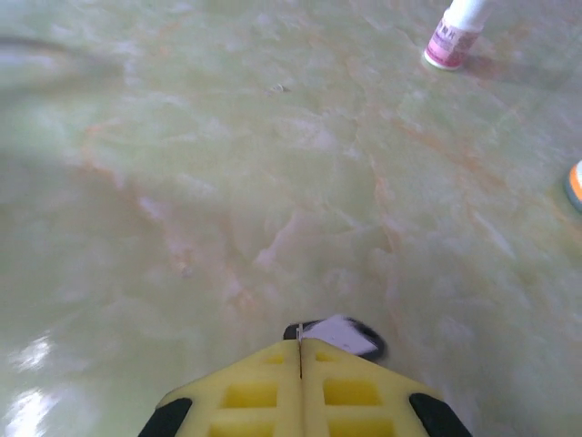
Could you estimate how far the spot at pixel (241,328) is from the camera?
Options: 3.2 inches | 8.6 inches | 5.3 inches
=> 5.3 inches
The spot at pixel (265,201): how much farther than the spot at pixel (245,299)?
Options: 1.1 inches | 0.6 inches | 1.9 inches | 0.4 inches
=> 1.1 inches
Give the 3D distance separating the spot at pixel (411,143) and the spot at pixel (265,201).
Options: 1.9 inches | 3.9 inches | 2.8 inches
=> 3.9 inches
